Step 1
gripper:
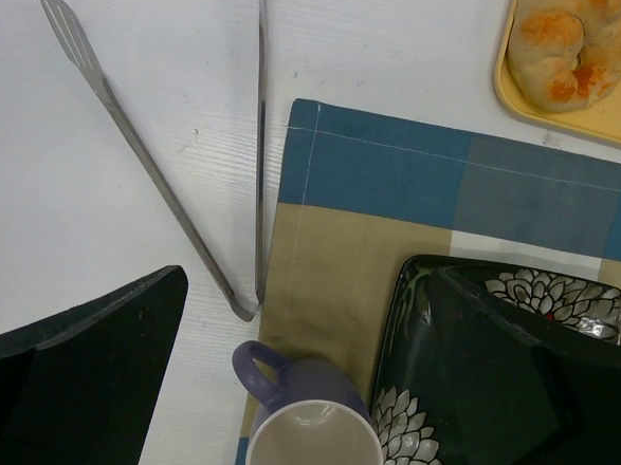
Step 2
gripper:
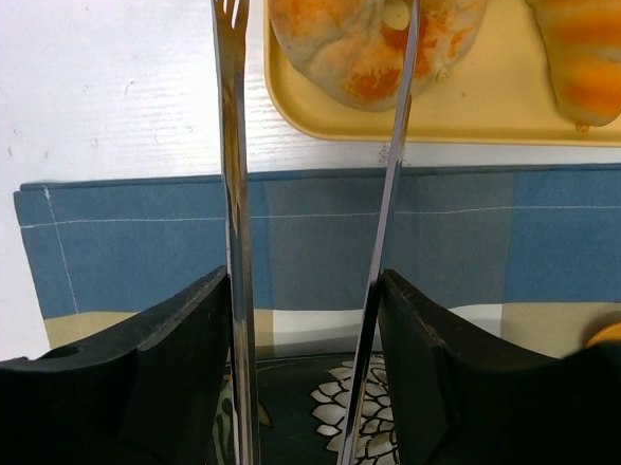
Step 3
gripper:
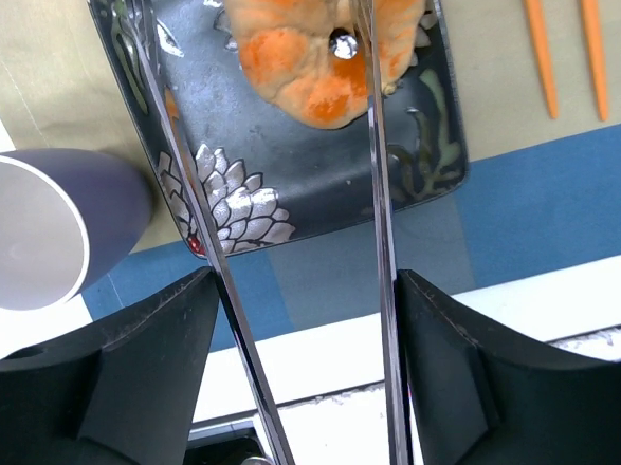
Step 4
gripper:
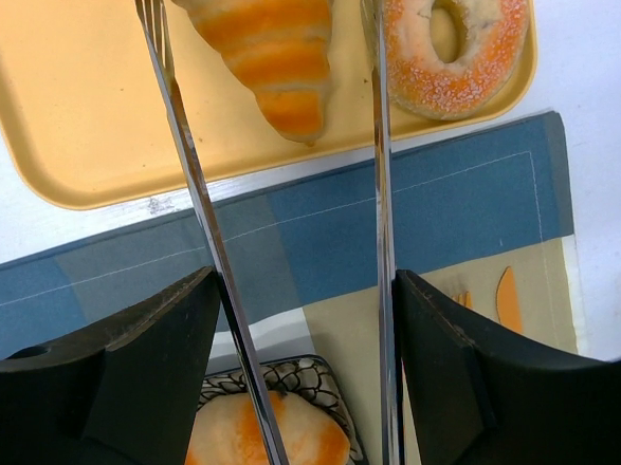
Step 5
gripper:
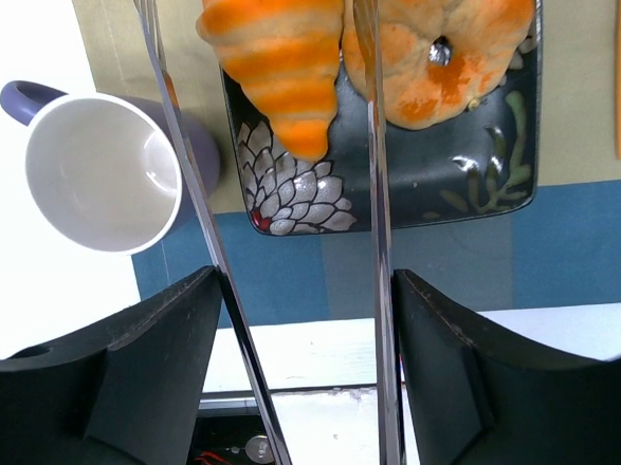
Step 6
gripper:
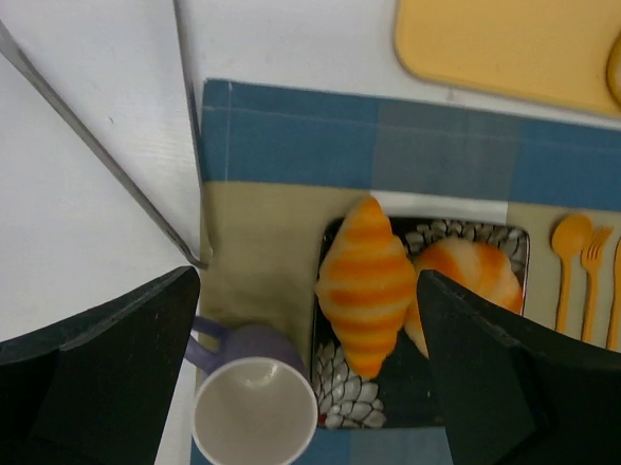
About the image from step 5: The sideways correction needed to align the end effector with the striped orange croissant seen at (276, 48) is 0.8 inches to the left.
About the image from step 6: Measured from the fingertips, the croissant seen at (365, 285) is 6.2 inches away.
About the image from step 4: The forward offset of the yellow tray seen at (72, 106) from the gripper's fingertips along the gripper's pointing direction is 4.8 inches.
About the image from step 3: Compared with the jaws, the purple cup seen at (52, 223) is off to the left.
